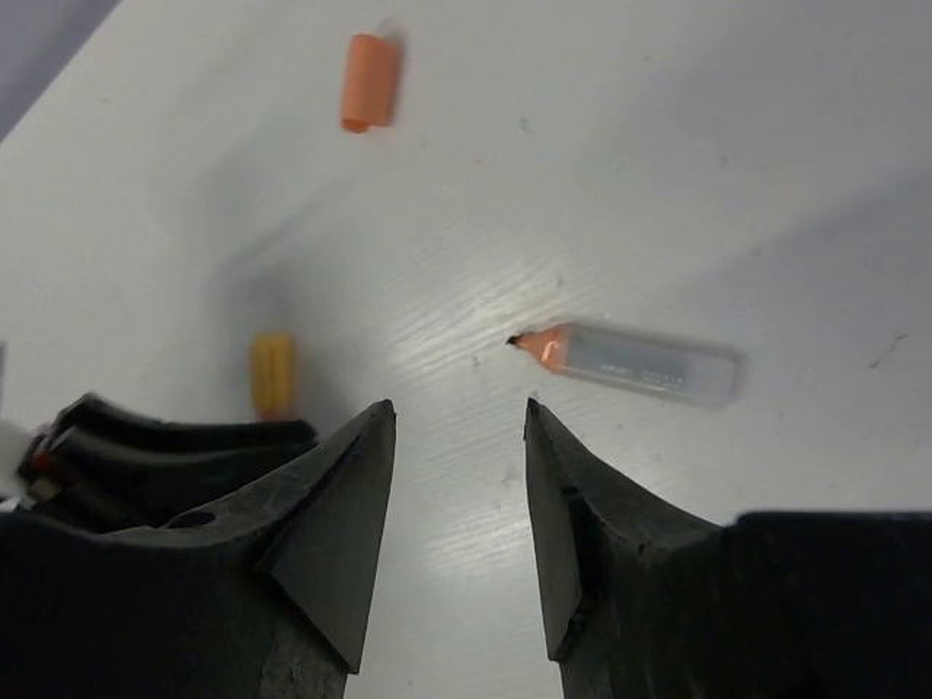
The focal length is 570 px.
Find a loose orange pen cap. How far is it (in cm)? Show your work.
Location: (369, 82)
Endpoints: (345, 80), (396, 87)
Span in the image = √((396 - 345)² + (87 - 80)²) = 51 px
Real span ≈ 2.5 cm
Depth = focal length · real span / span in the image = 570 · 2.5 / 51 = 27.9 cm
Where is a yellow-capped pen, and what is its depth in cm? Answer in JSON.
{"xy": [273, 370], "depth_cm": 34.7}
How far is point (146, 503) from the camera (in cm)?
26.8
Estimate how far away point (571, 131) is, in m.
0.261
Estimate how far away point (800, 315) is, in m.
0.238
